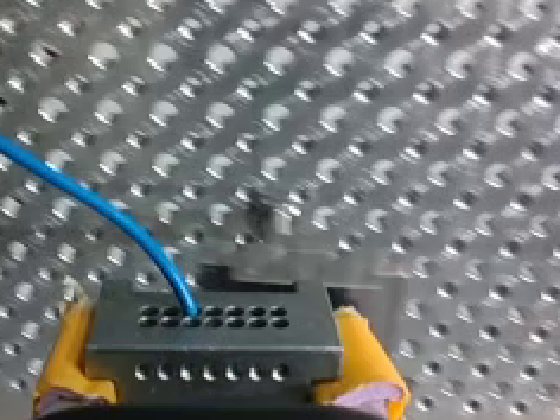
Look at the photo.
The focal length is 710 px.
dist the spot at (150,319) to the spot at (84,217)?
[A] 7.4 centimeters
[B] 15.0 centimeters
[B] 15.0 centimeters
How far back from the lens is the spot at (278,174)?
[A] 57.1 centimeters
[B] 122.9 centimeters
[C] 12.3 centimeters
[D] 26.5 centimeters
[D] 26.5 centimeters
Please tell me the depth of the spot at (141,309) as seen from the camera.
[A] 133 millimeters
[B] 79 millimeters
[A] 133 millimeters
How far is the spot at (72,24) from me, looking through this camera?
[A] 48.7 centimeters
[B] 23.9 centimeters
[B] 23.9 centimeters
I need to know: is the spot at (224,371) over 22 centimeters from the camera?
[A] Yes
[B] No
[B] No
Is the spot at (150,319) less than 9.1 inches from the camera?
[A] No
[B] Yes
[B] Yes
